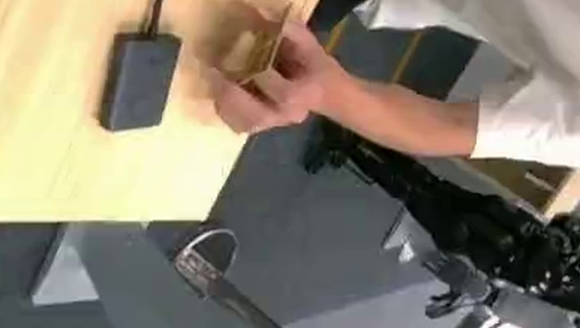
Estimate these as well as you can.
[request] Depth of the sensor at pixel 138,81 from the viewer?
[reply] Approx. 0.472 m
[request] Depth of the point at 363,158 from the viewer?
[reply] Approx. 2.504 m
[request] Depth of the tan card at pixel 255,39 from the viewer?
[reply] Approx. 0.574 m
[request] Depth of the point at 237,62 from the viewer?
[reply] Approx. 0.568 m
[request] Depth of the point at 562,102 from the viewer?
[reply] Approx. 0.726 m
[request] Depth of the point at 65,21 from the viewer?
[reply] Approx. 0.415 m
